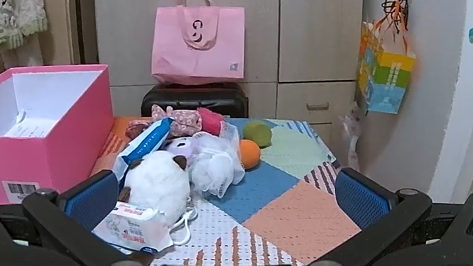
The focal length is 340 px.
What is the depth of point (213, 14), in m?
1.16
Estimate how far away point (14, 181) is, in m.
0.30
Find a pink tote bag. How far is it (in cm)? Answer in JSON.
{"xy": [199, 45], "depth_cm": 114.7}
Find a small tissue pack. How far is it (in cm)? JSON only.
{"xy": [131, 228], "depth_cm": 29.0}
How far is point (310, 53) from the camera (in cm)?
131.1
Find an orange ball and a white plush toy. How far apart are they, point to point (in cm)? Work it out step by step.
Orange ball: at (249, 154), depth ≈ 44.4 cm
White plush toy: at (159, 183), depth ≈ 32.5 cm
Offset in the image plane ≈ 9.9 cm
Depth offset = 44.4 - 32.5 = 11.9 cm
Straight-line distance = √(offset in the image plane² + depth offset²) = √(9.9² + 11.9²) = 15.5 cm
